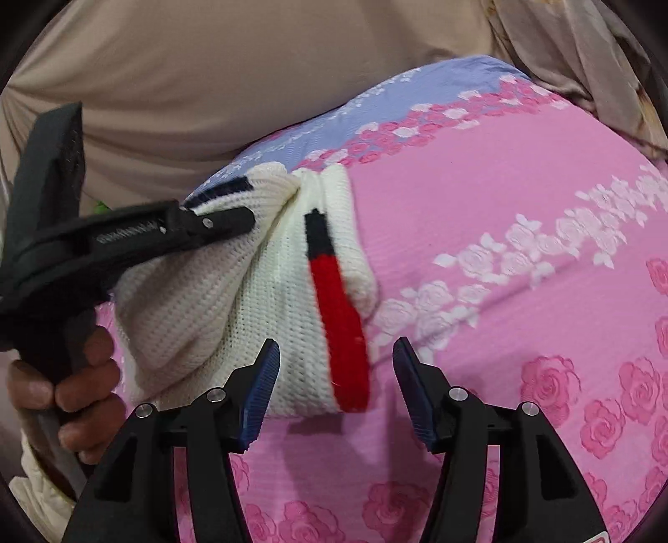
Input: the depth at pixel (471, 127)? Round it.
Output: I'd estimate 25 cm.
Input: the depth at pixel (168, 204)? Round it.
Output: I'd estimate 9 cm.
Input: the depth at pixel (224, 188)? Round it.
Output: I'd estimate 16 cm.
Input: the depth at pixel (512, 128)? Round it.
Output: I'd estimate 22 cm.
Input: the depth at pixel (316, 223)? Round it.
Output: I'd estimate 18 cm.
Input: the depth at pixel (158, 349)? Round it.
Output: I'd estimate 13 cm.
